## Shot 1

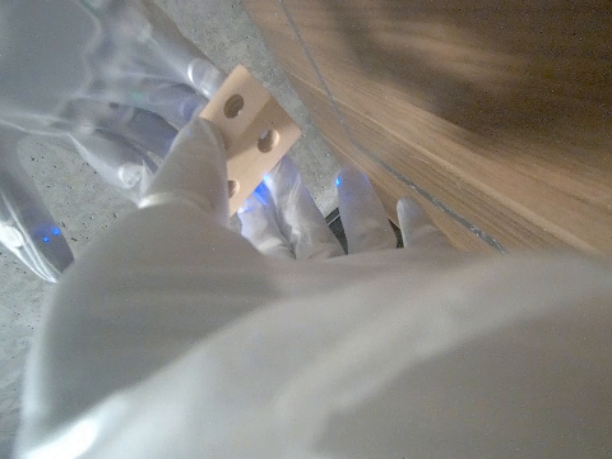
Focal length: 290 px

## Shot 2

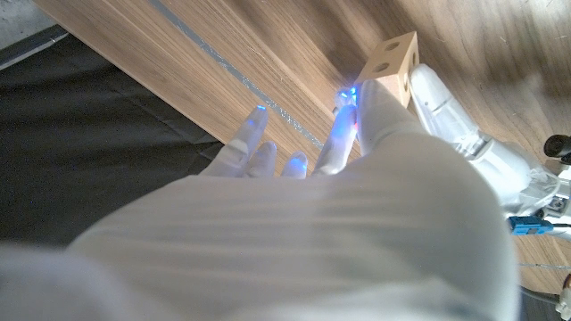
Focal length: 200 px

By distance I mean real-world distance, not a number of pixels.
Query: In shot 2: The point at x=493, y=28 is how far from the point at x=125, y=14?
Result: 0.540 m
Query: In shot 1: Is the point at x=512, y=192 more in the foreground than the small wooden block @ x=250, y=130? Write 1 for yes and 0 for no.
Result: 0
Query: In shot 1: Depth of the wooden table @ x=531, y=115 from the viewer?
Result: 0.144 m
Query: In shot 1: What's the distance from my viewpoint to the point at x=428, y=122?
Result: 0.236 m
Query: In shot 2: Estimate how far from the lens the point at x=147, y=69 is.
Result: 0.453 m
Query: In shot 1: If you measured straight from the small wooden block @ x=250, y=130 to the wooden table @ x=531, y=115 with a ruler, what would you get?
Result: 0.143 m
